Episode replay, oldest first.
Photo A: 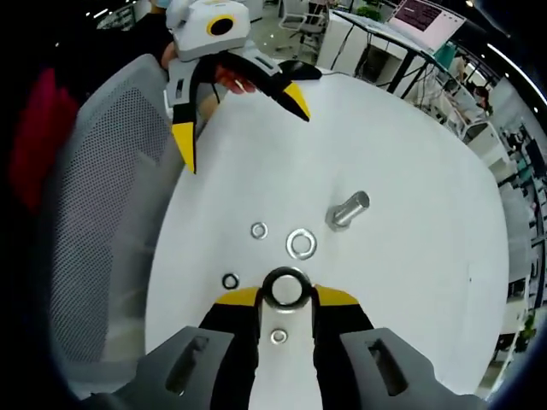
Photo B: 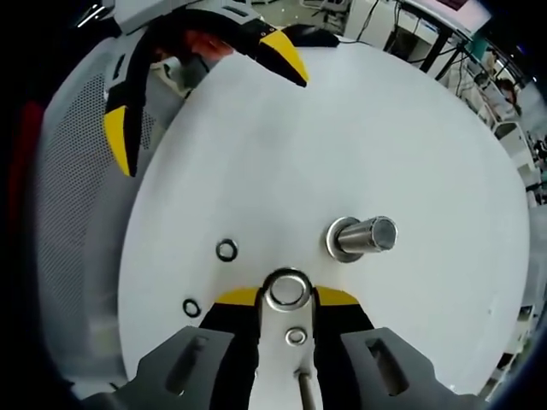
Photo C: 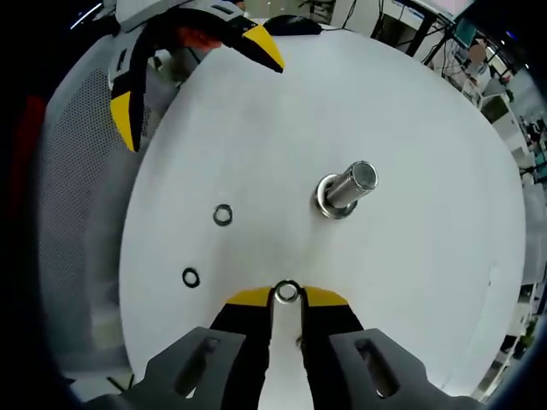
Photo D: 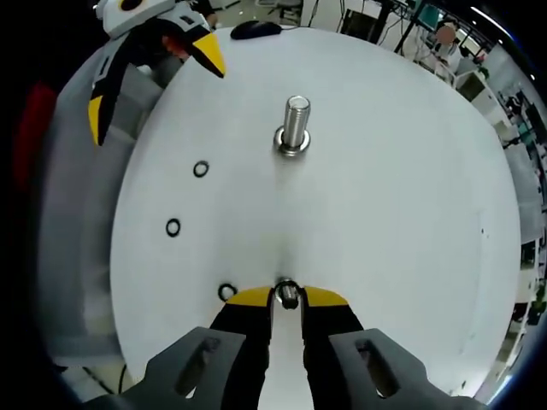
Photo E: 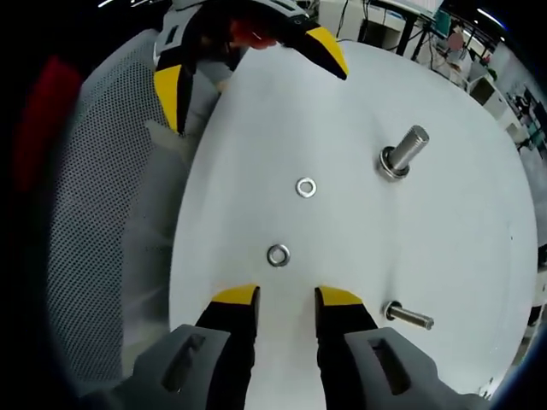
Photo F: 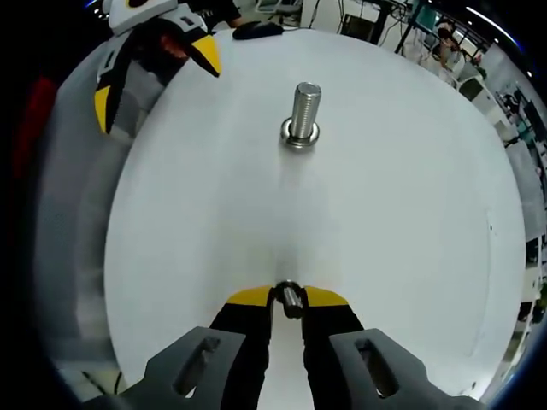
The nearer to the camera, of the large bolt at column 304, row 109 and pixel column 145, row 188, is the large bolt at column 304, row 109.
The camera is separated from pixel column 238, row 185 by 155 millimeters.
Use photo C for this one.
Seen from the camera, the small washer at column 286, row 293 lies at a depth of 126 millimeters.
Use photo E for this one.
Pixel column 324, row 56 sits 92 millimeters from the camera.
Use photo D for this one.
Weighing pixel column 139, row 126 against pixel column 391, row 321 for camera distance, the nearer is pixel column 391, row 321.
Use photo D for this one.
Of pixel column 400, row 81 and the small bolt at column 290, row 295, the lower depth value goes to the small bolt at column 290, row 295.
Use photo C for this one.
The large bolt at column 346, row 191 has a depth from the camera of 105 millimeters.
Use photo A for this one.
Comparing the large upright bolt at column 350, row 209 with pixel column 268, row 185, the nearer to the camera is the large upright bolt at column 350, row 209.
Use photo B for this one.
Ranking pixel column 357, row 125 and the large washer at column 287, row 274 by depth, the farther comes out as pixel column 357, row 125.
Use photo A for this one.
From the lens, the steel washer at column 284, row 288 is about 187 millimeters away.
